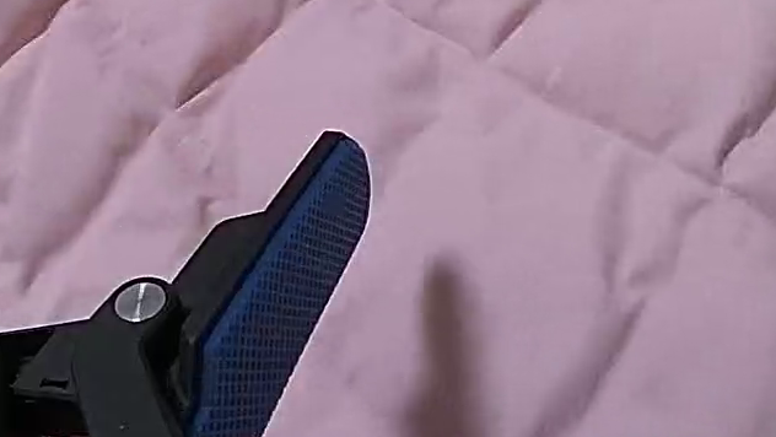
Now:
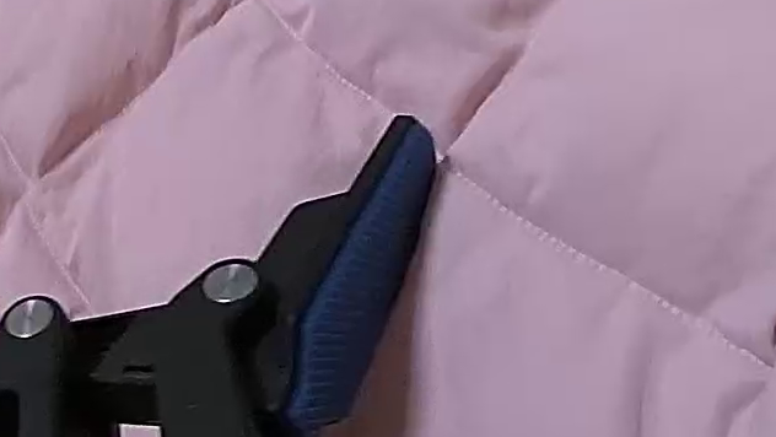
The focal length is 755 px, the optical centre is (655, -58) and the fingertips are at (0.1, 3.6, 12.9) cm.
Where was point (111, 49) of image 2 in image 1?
[234, 12]
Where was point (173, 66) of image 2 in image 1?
[285, 25]
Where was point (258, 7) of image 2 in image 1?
out of view
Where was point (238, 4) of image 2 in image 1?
out of view
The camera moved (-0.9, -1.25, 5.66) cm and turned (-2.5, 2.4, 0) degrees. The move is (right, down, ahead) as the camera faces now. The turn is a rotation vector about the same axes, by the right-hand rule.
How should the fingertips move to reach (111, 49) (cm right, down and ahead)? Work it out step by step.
In image 1: (234, 12)
Lens distortion: too large to triangulate
Estimated depth ≈ 13.6 cm
Right of the camera ≈ -12.2 cm
Down from the camera ≈ 2.4 cm
Offset = (right, down, depth) - fingertips = (-12.2, 2.4, 13.6) - (0.1, 3.6, 12.9) = (-12.3, -1.2, 0.7) cm
If I closed now, would that point be between the fingertips? no
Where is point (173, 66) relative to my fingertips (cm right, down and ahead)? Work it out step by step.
In image 1: (285, 25)
Lens distortion: too large to triangulate
Estimated depth ≈ 13.6 cm
Right of the camera ≈ -10.3 cm
Down from the camera ≈ 2.7 cm
Offset = (right, down, depth) - fingertips = (-10.3, 2.7, 13.6) - (0.1, 3.6, 12.9) = (-10.4, -0.9, 0.7) cm
If I closed now, would that point be between the fingertips? no
